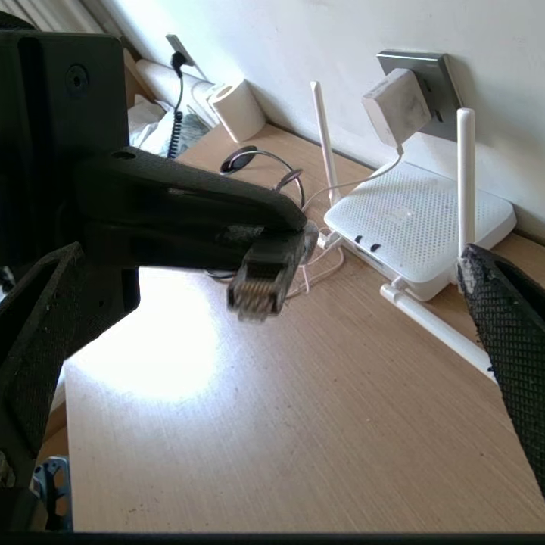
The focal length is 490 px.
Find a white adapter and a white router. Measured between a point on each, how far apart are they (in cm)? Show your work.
White adapter: pixel (397, 107), depth ≈ 45.0 cm
White router: pixel (418, 220), depth ≈ 49.0 cm
Difference in the image plane ≈ 10.6 cm
Depth difference = 49.0 - 45.0 = 4.0 cm
Total distance = √(difference in the image plane² + depth difference²) = √(10.6² + 4.0²) = 11.3 cm
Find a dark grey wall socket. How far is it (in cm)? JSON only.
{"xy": [434, 76], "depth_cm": 42.4}
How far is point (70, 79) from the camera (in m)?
0.158
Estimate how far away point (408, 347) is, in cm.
44.6
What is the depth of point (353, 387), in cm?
45.0
